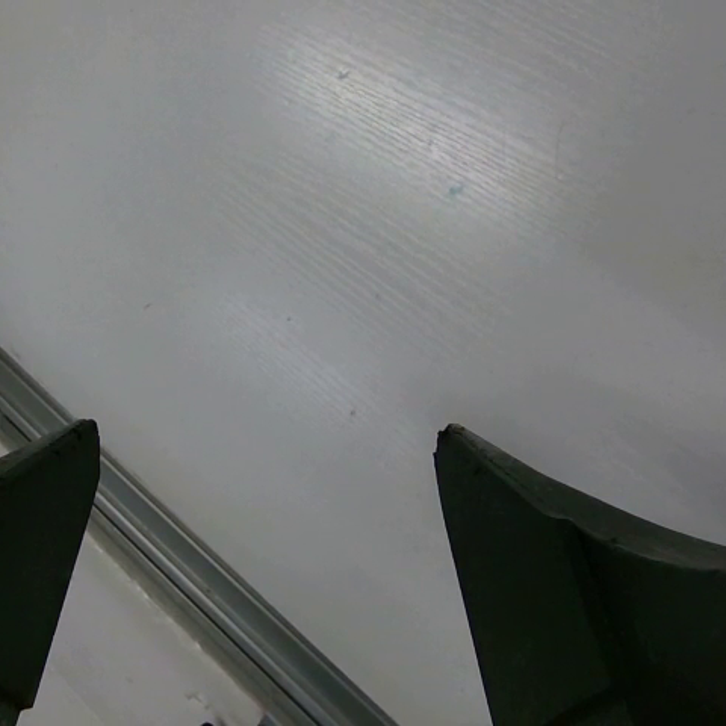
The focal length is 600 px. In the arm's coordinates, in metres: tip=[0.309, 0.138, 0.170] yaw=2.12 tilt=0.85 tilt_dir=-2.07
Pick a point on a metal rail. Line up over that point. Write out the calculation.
Metal rail: at (263, 651)
Spot straight below the gripper: (438, 353)
Gap right in the image ≈ -0.103 m
Gap up in the image ≈ -0.199 m
Image right, in the arm's axes = (cos(yaw), sin(yaw)) = (cos(2.12), sin(2.12)) = (-0.522, 0.853)
Image up, in the arm's axes = (-sin(yaw), cos(yaw)) = (-0.853, -0.522)
Move = gap right × image right + gap up × image up = -0.103 × (-0.522, 0.853) + (-0.199) × (-0.853, -0.522) = (0.224, 0.016) m
Goal = tip + move = (0.309, 0.138) + (0.224, 0.016) = (0.533, 0.154) m
Length of the move = √(0.224² + 0.016²) = 0.225 m
Lined up to begin with (within 0.02 m)? 0.225 ≥ 0.02, so no
